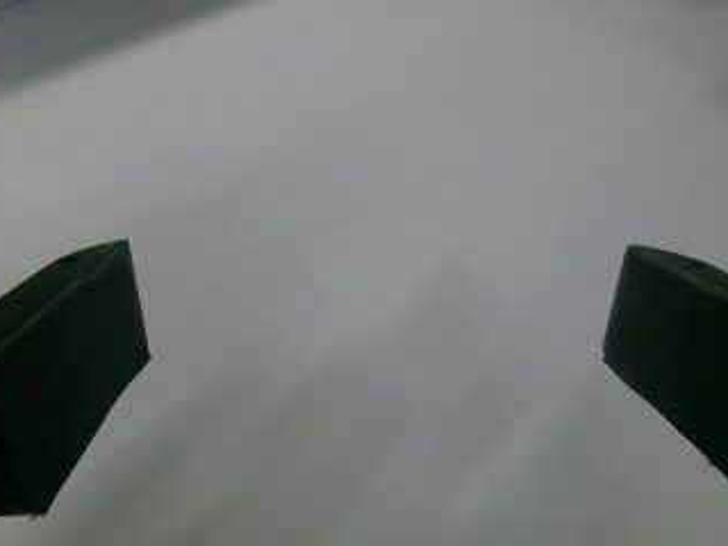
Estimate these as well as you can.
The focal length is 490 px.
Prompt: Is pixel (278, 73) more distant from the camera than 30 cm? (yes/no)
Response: no

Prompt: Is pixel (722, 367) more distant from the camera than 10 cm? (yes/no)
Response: no

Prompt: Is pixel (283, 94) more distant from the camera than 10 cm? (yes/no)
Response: yes

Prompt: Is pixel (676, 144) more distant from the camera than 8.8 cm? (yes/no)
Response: yes

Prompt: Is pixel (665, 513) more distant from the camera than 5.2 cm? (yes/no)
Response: yes

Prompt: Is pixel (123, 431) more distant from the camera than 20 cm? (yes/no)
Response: no

